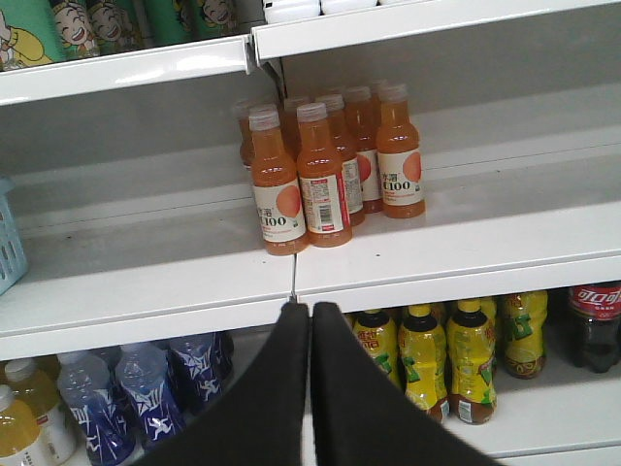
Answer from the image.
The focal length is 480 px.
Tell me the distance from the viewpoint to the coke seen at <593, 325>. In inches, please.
29.4 inches

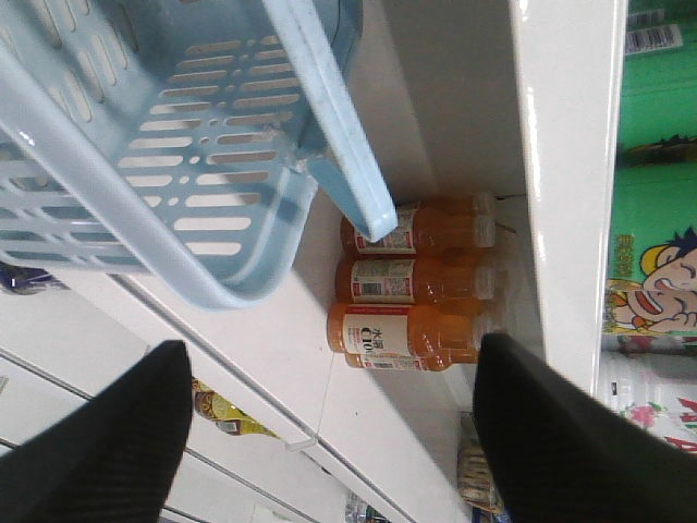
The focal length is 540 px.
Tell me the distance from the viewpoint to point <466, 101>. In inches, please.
24.7 inches

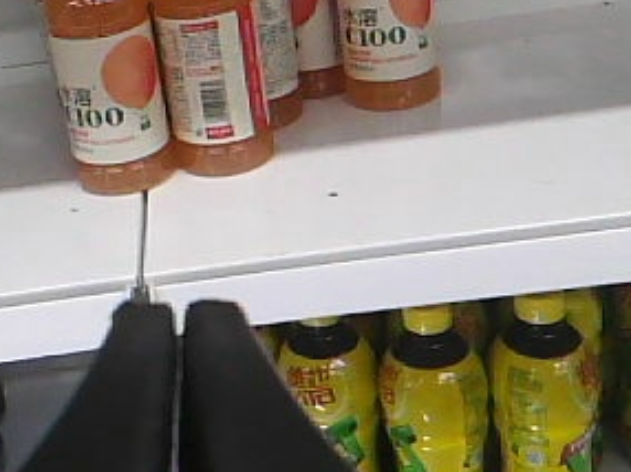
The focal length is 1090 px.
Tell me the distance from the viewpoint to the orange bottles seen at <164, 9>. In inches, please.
24.7 inches

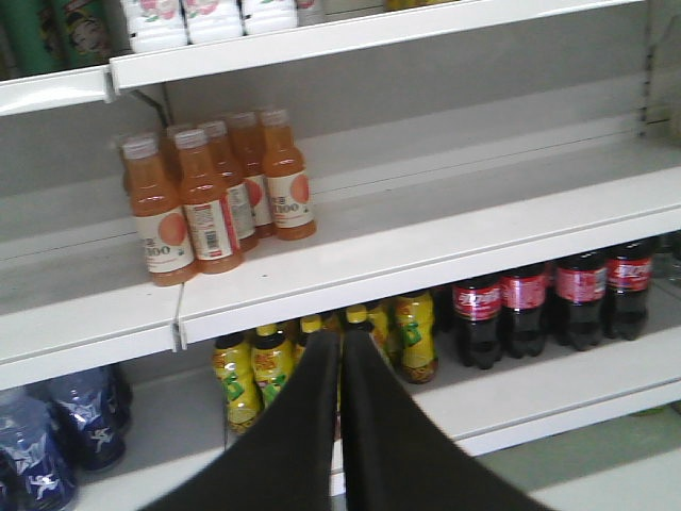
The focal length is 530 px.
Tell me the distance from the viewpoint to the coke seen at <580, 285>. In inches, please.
34.8 inches

